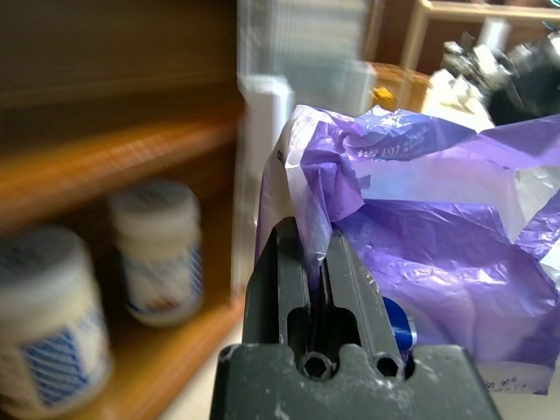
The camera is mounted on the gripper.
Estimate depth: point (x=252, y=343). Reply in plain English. Point (x=252, y=343) has a depth from the camera of 65 mm.
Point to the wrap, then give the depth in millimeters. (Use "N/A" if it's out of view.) (x=411, y=227), 120 mm
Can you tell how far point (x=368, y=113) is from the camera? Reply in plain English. From the viewpoint of this photo, point (x=368, y=113) is 118 mm away.
